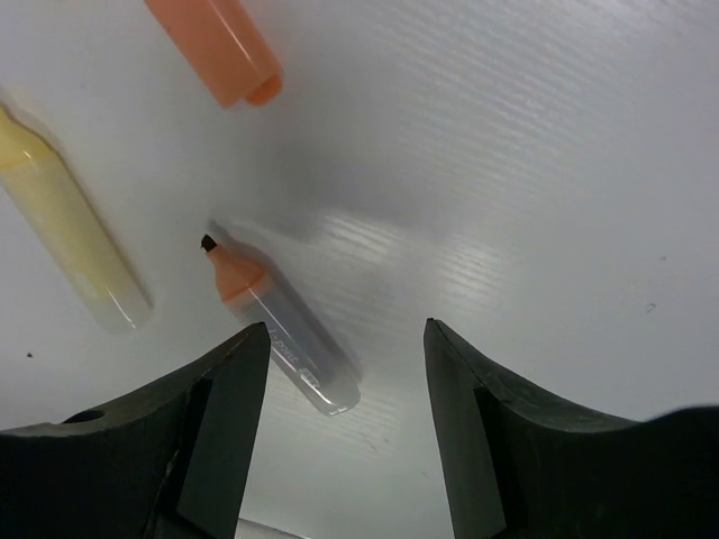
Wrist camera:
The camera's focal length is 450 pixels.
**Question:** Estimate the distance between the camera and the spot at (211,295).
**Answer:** 198 mm

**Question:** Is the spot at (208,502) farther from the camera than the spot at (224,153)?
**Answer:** No

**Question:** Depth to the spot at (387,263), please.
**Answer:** 185 mm

